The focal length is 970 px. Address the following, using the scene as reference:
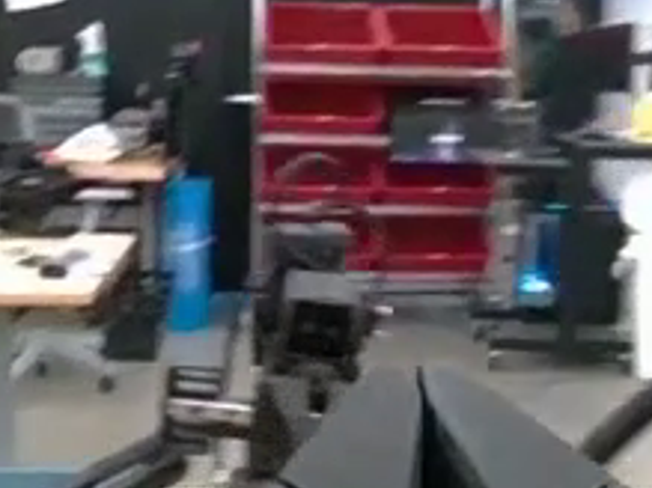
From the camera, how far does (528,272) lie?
4552mm

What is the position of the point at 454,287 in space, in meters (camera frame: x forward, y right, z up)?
(4.850, 0.643, -0.216)

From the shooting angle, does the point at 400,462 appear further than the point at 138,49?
No

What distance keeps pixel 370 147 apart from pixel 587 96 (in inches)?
42.55

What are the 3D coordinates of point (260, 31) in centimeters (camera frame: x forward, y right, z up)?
(474.7, -32.2, 104.8)

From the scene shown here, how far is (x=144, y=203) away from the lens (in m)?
4.534

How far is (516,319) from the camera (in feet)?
14.878

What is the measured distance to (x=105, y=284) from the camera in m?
2.127

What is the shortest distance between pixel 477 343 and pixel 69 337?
183.4cm

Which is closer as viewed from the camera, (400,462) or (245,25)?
(400,462)

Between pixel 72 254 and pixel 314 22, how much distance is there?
2.765m

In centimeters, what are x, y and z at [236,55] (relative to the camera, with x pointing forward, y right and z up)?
(500.3, -46.3, 98.1)

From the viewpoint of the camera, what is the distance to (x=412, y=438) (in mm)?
85

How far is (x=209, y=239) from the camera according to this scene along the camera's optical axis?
15.553 ft

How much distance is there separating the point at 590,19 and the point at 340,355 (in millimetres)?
4814

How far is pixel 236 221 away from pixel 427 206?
0.999 metres

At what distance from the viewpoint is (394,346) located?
442.3 centimetres

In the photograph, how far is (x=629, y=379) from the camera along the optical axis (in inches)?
159.27

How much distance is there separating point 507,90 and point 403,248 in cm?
94.2

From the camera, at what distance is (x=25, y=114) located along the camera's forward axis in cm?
355.9
